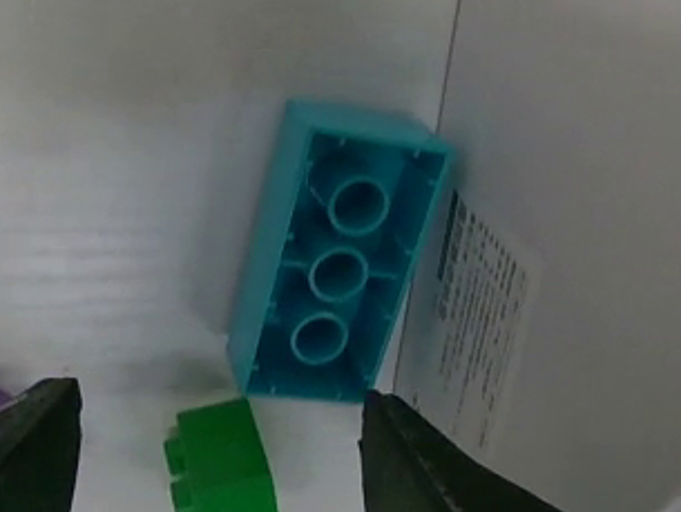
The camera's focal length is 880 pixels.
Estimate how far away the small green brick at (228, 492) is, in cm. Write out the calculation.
Actual span ≈ 2.4 cm
Edge pixels: (176, 505), (271, 483)
Apparent span = √((271 - 176)² + (505 - 483)²) = 98 px
Depth = focal length · actual span / apparent span = 880 · 2.4 / 98 = 21.6 cm
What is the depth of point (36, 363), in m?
0.209
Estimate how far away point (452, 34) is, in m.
0.189
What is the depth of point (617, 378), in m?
0.129
